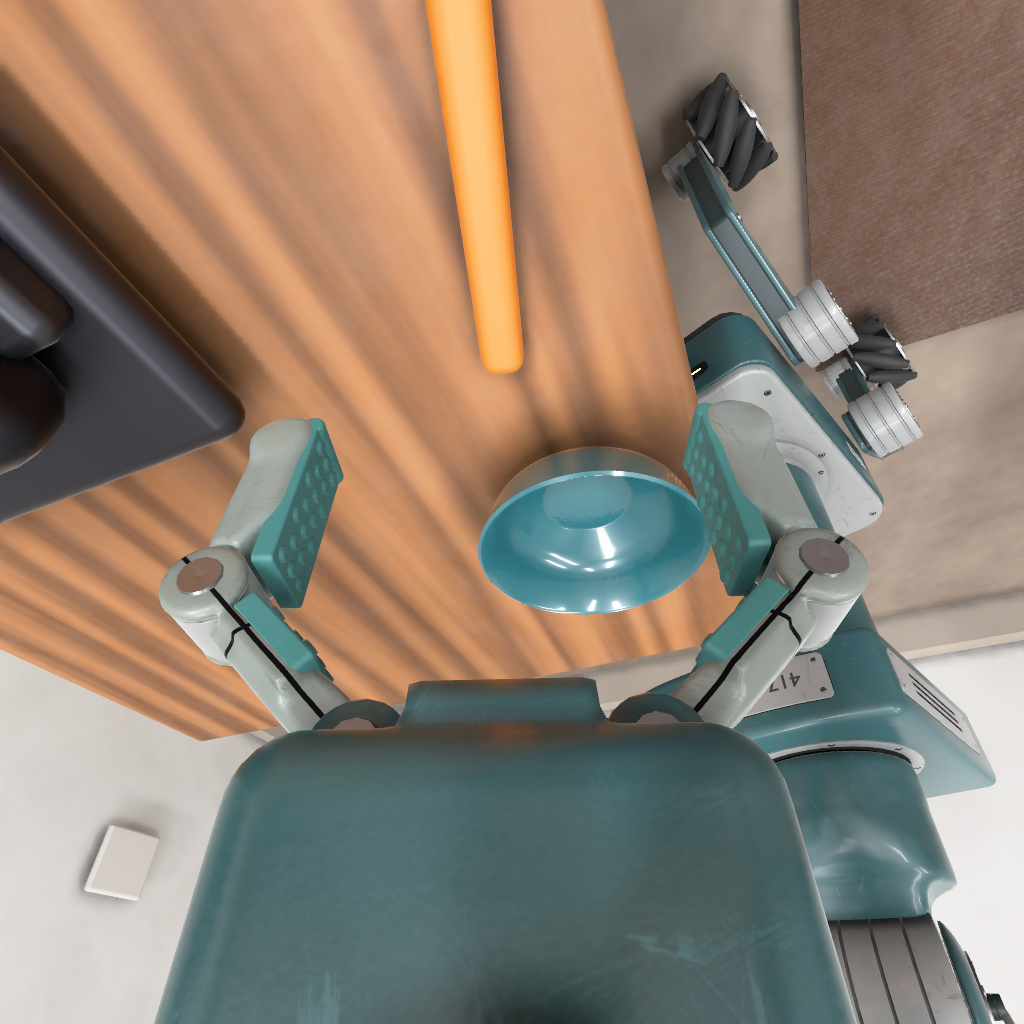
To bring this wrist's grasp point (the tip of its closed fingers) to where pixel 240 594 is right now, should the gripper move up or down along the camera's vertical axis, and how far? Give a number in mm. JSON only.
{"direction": "down", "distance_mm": 27}

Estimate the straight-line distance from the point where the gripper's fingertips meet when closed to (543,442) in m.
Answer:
0.246

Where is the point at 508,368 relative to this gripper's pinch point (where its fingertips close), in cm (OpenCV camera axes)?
(-0.1, -5.8, 18.3)

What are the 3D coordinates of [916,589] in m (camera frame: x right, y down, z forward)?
(1.240, 0.238, 1.833)

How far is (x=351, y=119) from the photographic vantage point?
0.772 feet

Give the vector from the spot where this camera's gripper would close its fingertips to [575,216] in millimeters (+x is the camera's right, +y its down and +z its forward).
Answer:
(28, -115, 144)

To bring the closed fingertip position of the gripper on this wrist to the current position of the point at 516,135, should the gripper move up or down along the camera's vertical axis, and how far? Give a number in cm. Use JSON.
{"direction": "up", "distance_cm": 13.6}

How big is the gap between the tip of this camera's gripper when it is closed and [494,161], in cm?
16.5

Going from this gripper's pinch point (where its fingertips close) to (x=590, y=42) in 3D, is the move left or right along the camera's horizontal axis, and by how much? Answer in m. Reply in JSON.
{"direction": "right", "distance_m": 0.029}

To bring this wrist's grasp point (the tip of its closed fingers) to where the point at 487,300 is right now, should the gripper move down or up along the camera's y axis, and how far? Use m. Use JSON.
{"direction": "up", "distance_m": 0.082}

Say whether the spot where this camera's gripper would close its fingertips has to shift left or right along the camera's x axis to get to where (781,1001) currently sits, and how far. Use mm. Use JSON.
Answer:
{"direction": "right", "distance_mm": 20}

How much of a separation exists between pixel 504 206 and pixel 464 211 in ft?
0.054

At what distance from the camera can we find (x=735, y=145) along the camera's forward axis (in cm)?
80.6

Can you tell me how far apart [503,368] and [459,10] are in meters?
0.141

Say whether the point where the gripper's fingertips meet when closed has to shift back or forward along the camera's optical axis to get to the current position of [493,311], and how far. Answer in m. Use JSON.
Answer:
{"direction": "forward", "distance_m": 0.159}

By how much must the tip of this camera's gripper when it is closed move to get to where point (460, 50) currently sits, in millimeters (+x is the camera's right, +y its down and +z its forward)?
(-17, -143, 85)

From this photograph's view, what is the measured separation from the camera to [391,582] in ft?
1.553

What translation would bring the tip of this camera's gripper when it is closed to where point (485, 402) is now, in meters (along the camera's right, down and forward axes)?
(-0.015, -0.047, 0.221)

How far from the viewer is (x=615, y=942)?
1.86 inches

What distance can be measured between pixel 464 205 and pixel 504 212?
0.055 ft
